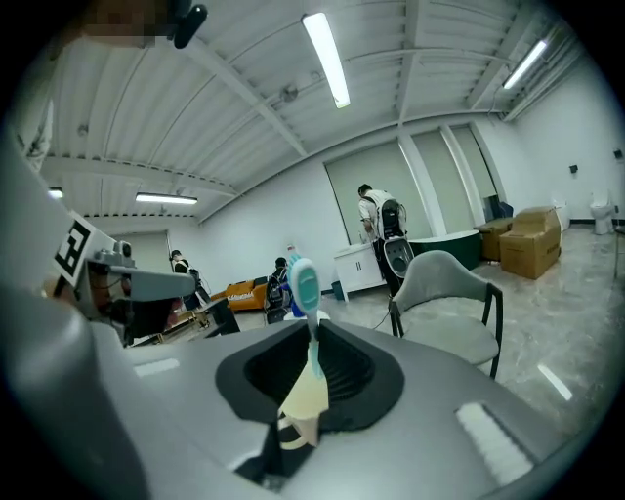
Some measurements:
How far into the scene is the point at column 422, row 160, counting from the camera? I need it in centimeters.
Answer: Approximately 204.3 cm.
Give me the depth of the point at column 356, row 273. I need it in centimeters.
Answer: Depth: 214.5 cm.
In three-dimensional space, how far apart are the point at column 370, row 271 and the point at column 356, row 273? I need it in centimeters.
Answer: Estimated: 20.4 cm.
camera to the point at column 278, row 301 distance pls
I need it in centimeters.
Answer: 170.9 cm, roughly.
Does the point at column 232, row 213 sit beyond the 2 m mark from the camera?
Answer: Yes
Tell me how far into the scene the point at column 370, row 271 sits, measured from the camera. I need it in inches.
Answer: Roughly 81.6 in from the viewpoint.
